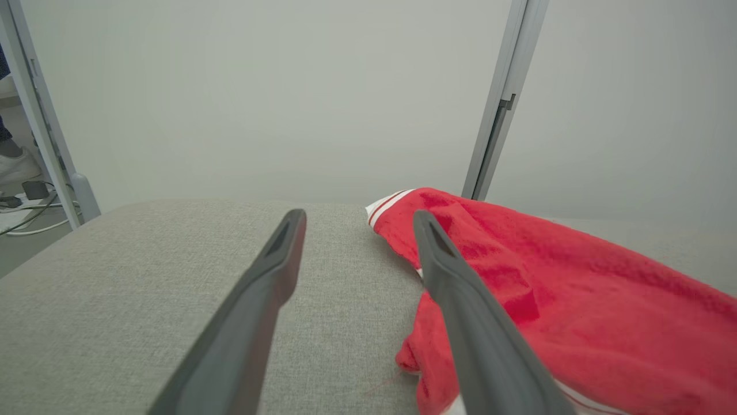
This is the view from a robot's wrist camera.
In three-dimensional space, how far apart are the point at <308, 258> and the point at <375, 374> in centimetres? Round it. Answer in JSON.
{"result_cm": 13}

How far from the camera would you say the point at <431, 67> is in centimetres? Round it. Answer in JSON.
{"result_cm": 58}

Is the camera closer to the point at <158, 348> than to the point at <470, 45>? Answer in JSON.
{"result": true}

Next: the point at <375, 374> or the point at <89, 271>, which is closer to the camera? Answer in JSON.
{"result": "point at <375, 374>"}

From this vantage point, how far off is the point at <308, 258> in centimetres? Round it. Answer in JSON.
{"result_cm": 29}

